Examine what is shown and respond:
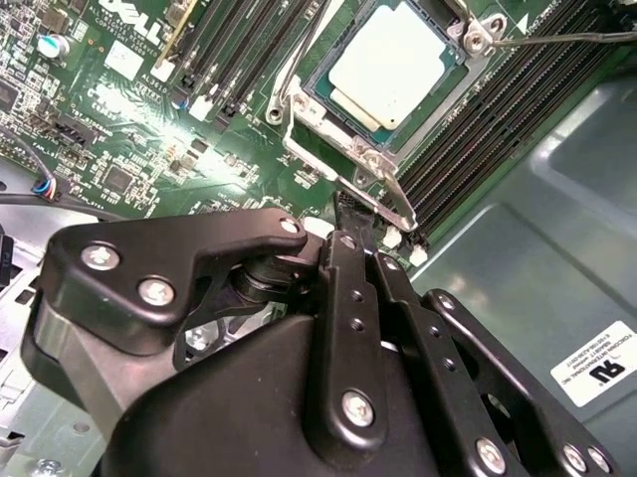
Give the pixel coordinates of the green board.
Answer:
(129,150)

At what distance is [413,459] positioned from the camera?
0.225 feet

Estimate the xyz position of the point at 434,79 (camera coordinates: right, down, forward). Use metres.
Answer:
(0.054, -0.072, 0.180)

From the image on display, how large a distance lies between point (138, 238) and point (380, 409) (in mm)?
57

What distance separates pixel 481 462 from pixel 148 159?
186mm

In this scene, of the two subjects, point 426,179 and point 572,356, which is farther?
point 426,179

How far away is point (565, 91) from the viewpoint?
0.194m

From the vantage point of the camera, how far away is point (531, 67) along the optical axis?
0.187 m

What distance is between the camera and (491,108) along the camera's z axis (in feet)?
0.641

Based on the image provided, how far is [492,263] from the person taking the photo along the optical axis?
0.195m

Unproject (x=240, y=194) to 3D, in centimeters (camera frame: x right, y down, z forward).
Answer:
(-4.0, -2.2, 20.7)

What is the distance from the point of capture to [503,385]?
0.103 m

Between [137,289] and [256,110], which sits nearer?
[137,289]

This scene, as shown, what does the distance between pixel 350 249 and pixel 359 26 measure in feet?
0.344

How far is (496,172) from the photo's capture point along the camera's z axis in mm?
213

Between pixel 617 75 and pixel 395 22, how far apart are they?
0.118 meters

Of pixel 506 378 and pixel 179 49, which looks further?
pixel 179 49

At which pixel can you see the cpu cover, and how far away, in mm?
(383, 166), 203 mm

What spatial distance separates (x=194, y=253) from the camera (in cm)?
8.5
